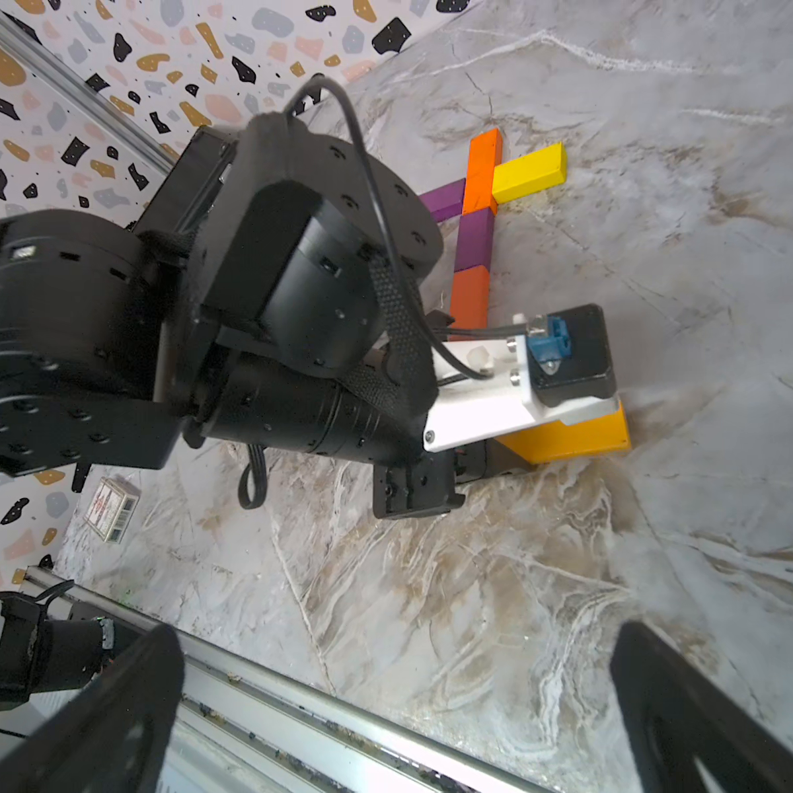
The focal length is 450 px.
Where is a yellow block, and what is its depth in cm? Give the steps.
Location: (538, 169)
Edge pixels: (492, 186), (566, 161)
Size in the image = sqrt((566 - 492)^2 + (186 - 161)^2) = 78 px
True size ≈ 6.3 cm
Distance = focal length * true size / size in the image = 450 * 6.3 / 78 = 36.3 cm
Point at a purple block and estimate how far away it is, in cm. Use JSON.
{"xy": [477, 221], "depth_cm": 39.4}
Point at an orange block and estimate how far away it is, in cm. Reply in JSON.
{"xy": [486, 144], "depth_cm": 42.2}
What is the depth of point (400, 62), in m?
0.598
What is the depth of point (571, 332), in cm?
18.1
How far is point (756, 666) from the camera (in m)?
0.209
